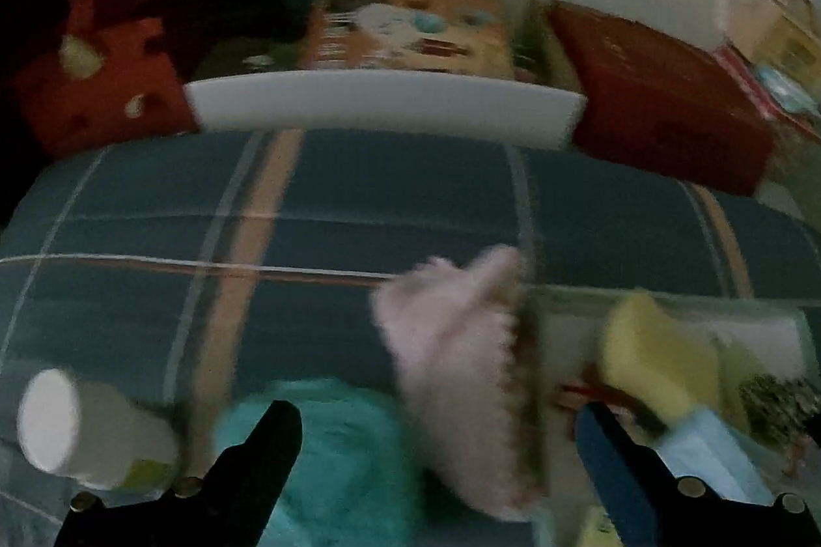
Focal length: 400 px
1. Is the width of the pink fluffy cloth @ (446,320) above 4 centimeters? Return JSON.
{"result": true}
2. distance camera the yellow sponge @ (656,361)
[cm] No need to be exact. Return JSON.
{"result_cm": 20}
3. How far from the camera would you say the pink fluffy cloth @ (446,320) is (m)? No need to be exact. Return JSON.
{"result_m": 0.21}
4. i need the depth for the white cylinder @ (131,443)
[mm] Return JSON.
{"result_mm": 151}
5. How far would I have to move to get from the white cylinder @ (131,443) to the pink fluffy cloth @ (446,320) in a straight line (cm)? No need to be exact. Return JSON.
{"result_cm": 18}
